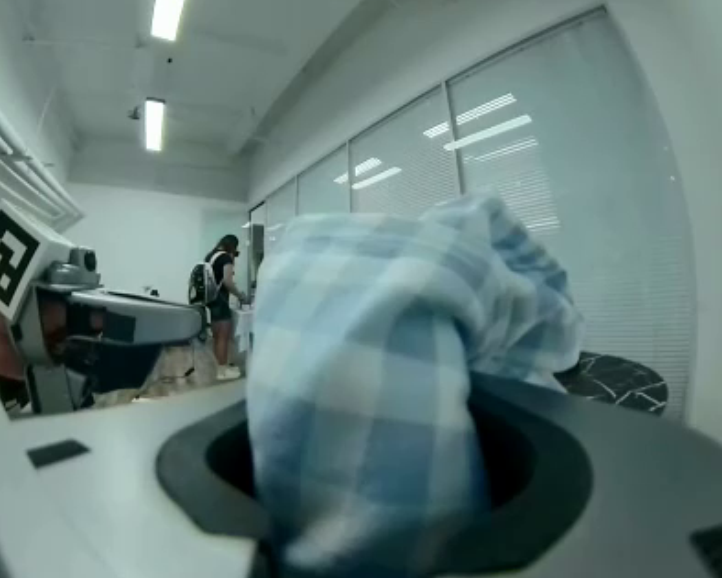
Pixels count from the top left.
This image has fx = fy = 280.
the point at column 239, row 35 depth from viewpoint: 1.80 m
the point at column 171, row 96 minus the point at column 607, row 294 depth: 1.57 m
direct distance the point at column 415, row 120–the point at column 374, row 50: 0.97 m
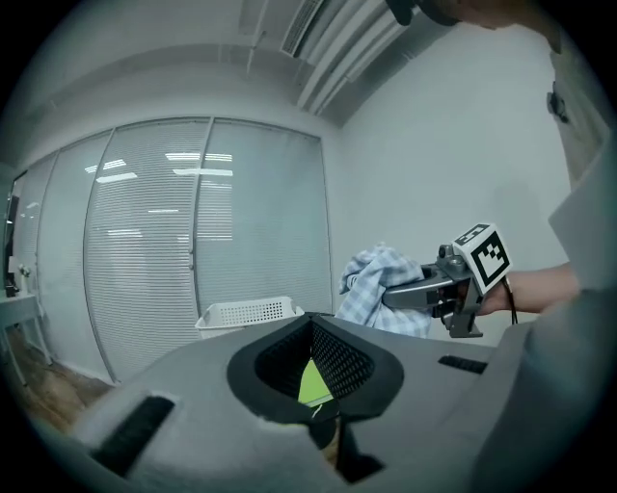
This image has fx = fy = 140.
the point at column 344, row 237 depth from viewpoint: 1.33 m
the point at column 338, row 298 minus the point at column 266, row 290 depth: 0.23 m
direct distance the point at column 326, row 379–the point at column 272, row 124: 1.61 m
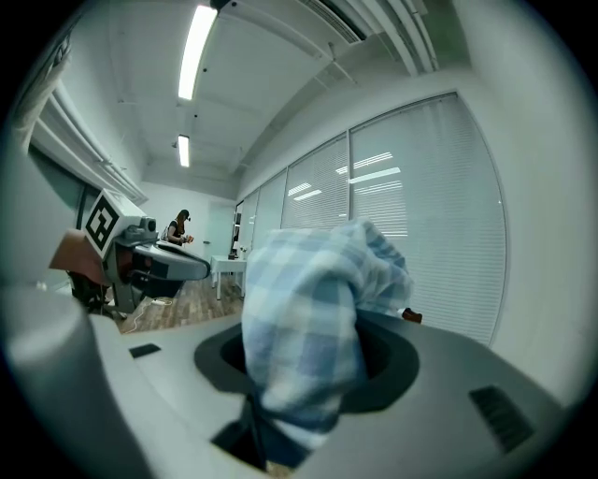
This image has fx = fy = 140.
the point at column 204, row 271 depth from viewpoint: 0.17 m
the point at column 247, row 124 minus the point at column 314, row 176 depth: 0.70 m
direct distance the point at column 377, row 202–the point at column 293, row 117: 2.34 m
